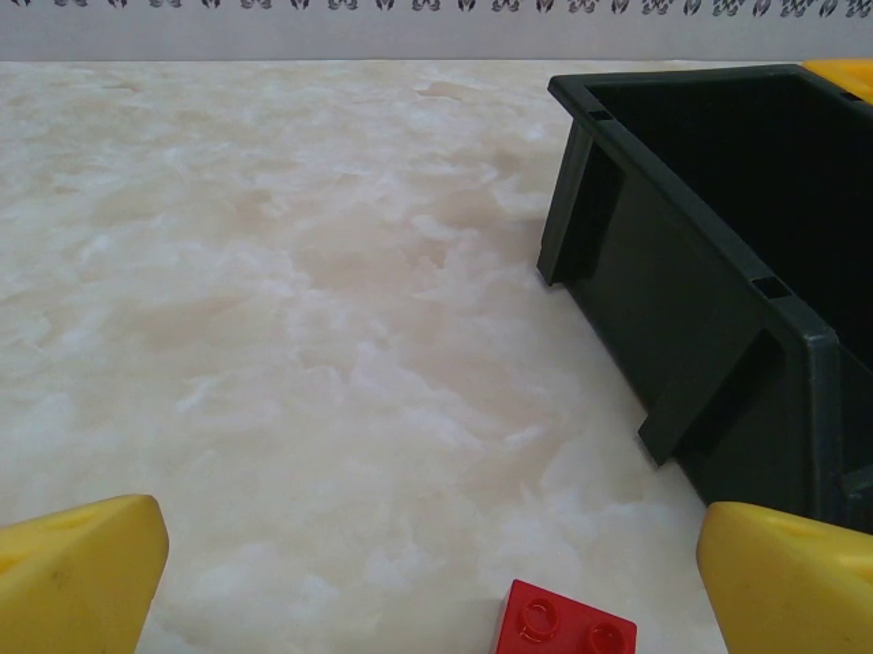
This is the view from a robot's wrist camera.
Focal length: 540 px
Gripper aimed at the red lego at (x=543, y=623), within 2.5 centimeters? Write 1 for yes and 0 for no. 0
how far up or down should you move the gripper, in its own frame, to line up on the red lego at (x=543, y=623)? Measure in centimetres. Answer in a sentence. The up/down offset of the red lego at (x=543, y=623) from the tool axis, in the gripper frame, is 4.9 centimeters down.
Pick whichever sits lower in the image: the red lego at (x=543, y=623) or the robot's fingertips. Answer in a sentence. In the image, the red lego at (x=543, y=623) appears lower than the robot's fingertips.
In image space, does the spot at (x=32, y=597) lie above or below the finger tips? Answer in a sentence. The spot at (x=32, y=597) appears below the finger tips in the photo.
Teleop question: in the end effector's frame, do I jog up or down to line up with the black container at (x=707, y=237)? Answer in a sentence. In the tool frame, the vertical direction toward the black container at (x=707, y=237) is up.
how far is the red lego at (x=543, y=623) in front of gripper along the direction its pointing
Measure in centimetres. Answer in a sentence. The approach-axis offset between the TCP and the red lego at (x=543, y=623) is 1.7 centimeters.
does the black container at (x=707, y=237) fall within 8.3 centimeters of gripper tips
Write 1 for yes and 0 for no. 0
